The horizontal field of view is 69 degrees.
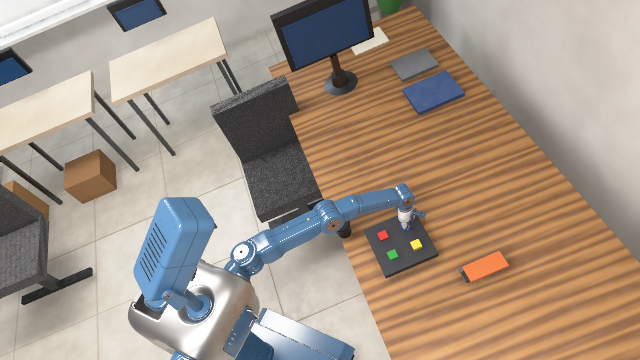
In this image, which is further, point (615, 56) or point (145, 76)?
point (145, 76)

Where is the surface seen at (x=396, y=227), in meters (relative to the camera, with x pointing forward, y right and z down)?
(2.012, 0.333, 0.207)

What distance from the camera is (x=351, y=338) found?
8.468ft

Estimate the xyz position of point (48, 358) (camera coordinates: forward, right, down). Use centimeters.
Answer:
(297.8, -175.1, 115.1)

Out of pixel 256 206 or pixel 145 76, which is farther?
pixel 145 76

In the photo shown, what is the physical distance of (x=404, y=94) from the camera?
2486mm

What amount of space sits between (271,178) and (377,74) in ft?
2.791

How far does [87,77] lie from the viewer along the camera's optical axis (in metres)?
3.387

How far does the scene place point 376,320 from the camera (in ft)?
6.068

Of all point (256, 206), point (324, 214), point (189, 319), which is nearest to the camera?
point (189, 319)

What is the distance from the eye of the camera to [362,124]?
2447 mm

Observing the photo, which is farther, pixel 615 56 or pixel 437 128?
pixel 437 128

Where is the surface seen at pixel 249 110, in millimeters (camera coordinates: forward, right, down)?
(2497, -381, -376)

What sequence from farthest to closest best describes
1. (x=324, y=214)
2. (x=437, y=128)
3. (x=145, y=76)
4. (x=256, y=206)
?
(x=145, y=76) → (x=256, y=206) → (x=437, y=128) → (x=324, y=214)

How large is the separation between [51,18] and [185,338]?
327.0 centimetres

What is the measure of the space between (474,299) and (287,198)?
3.790ft

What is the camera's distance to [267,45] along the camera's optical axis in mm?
4264

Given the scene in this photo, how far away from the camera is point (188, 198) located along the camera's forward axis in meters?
1.226

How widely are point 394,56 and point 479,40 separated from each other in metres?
0.750

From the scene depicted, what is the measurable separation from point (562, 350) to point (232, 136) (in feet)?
6.113

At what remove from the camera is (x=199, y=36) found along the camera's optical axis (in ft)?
10.932

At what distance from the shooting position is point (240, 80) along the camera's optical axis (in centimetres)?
407.6

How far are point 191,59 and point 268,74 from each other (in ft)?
3.099
